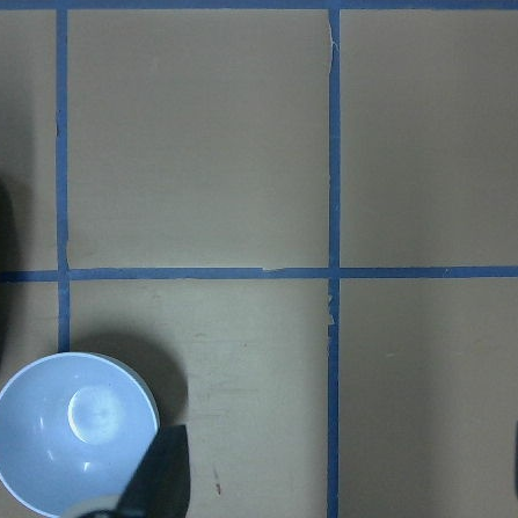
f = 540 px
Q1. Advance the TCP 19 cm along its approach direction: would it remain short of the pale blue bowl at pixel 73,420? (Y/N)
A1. Y

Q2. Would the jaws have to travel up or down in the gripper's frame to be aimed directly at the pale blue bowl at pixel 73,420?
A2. down

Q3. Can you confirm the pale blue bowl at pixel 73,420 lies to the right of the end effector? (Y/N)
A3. N

